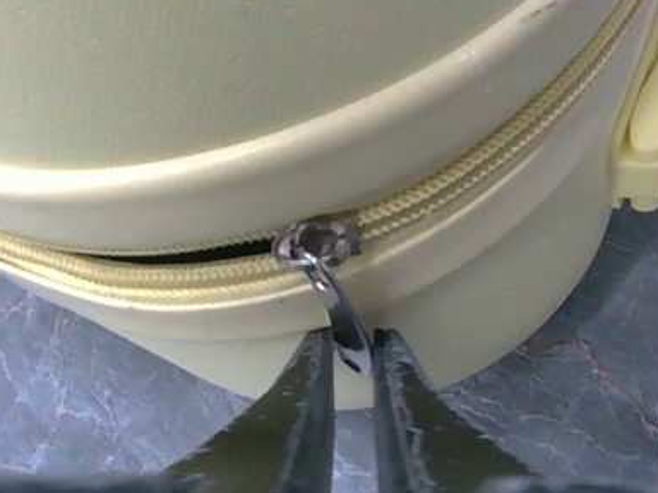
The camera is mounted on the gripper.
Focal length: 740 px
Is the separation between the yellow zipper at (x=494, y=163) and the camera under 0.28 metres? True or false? True.
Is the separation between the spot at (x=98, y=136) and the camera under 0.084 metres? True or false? False.
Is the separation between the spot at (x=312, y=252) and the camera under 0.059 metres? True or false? False.
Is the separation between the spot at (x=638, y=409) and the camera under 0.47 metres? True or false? True.
